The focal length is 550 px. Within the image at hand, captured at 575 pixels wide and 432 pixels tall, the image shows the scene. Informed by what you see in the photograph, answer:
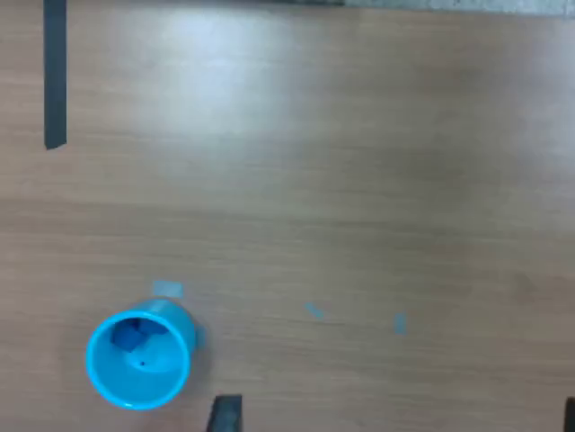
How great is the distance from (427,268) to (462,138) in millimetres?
140

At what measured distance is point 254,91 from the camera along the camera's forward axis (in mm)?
562

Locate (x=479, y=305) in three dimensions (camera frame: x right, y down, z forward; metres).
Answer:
(0.204, 0.093, 0.587)

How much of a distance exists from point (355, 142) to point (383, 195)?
0.205ft

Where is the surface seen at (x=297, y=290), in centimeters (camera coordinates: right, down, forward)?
(1.2, 7.8, 59.1)

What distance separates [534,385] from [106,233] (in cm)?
48.7

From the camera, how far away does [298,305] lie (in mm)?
593

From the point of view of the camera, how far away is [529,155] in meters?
0.562

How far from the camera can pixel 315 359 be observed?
23.69 inches

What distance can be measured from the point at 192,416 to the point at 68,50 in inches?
16.16

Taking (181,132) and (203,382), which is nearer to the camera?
(181,132)

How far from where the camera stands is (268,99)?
0.563m

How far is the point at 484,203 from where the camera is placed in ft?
1.873

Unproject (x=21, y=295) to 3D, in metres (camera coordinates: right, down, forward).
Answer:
(-0.288, 0.084, 0.602)

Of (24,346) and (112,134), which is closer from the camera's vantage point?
(112,134)

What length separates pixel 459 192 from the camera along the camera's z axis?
57.0 centimetres

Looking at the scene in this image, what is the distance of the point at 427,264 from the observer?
582 millimetres

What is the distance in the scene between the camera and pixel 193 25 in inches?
21.85

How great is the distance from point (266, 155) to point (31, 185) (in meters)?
0.249

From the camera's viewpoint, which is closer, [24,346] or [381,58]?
[381,58]

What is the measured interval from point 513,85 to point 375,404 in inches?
14.34
